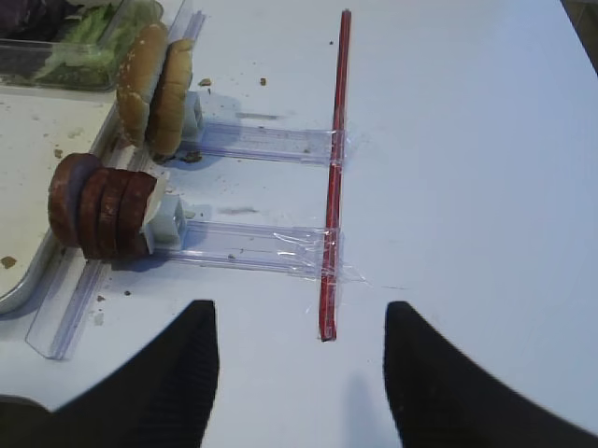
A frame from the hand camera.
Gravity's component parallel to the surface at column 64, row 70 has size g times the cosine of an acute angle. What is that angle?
~3°
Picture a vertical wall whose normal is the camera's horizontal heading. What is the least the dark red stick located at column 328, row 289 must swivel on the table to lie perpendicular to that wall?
~3°
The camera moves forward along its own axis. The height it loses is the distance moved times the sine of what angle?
~55°
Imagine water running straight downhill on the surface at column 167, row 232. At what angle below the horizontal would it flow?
~88°
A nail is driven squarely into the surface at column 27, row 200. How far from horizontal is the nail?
~90°
